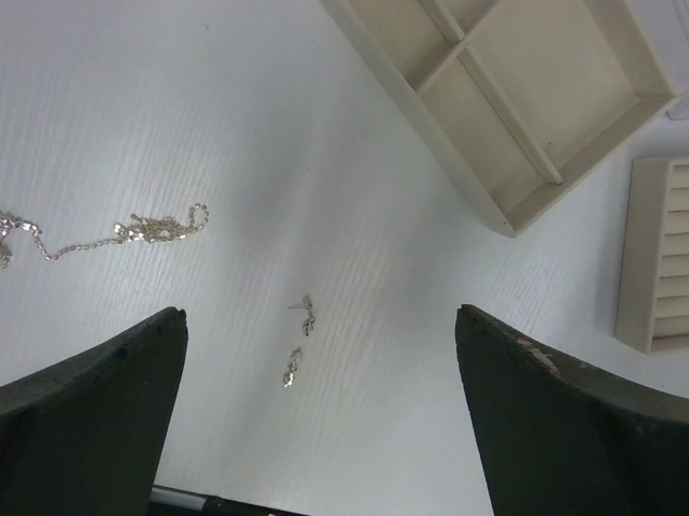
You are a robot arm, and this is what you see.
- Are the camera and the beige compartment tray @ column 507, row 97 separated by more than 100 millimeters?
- Yes
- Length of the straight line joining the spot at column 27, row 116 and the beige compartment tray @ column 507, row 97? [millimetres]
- 275 millimeters
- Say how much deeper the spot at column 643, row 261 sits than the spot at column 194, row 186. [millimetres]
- 46 millimeters
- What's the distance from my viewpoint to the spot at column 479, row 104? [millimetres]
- 289 millimeters
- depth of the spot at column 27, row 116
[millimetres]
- 248 millimeters
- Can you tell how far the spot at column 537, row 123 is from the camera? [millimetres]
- 298 millimeters
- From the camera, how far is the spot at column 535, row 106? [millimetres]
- 296 millimeters
